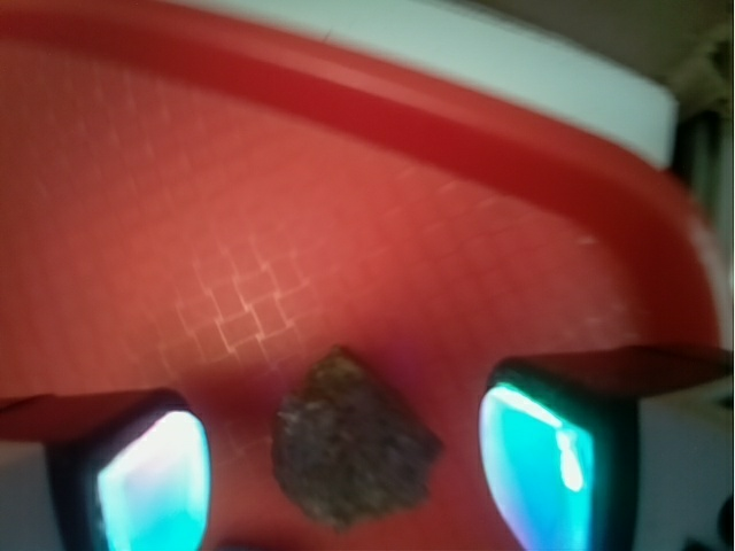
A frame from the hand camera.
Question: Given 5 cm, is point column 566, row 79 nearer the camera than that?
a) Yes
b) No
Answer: b

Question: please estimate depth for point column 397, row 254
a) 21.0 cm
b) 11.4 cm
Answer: b

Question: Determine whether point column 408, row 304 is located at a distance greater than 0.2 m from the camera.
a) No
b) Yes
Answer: a

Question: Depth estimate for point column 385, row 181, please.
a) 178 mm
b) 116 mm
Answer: b

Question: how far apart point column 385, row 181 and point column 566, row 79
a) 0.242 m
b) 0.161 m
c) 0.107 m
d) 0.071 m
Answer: d

